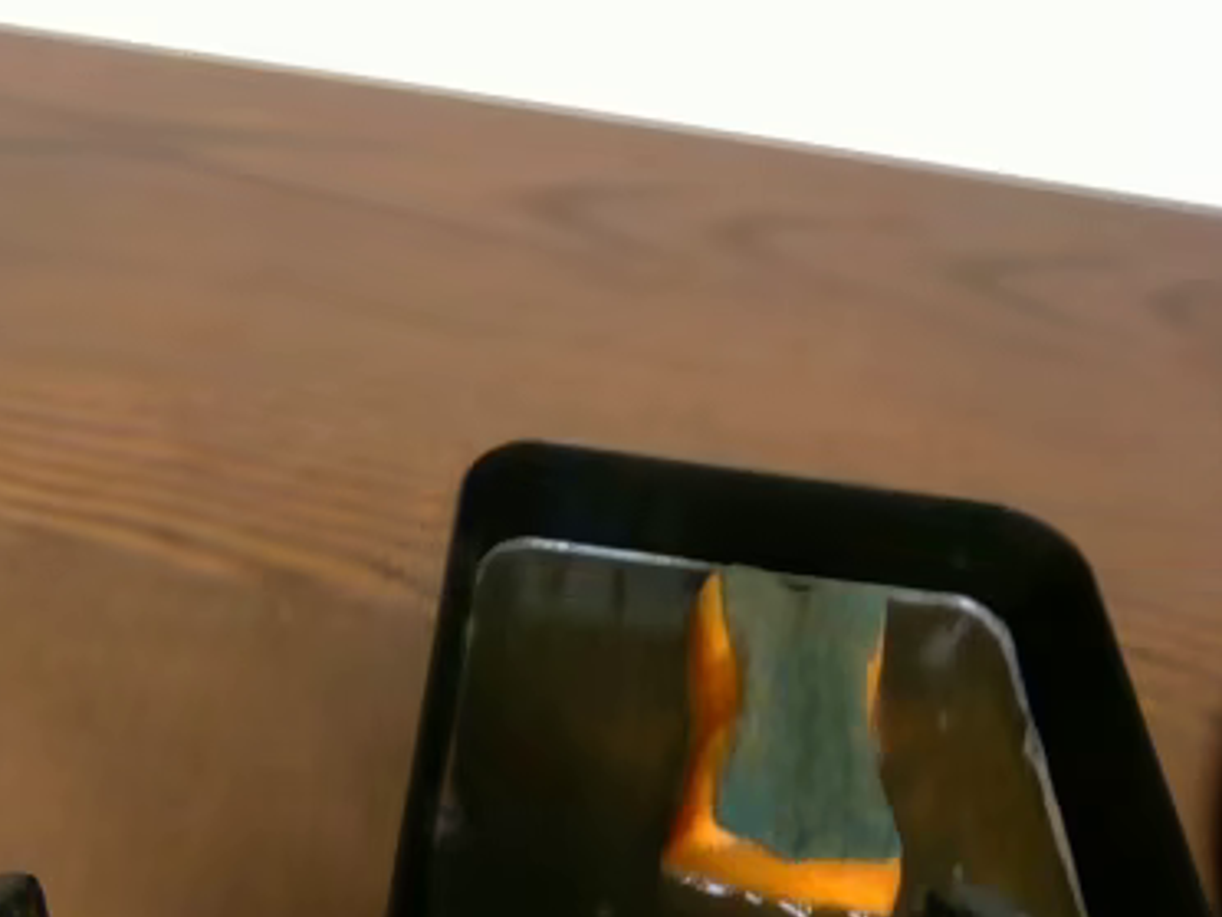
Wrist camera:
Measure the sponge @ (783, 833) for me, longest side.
It's 88 mm long.
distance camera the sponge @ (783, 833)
Its depth is about 259 mm.
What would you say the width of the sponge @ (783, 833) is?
Looks like 48 mm.
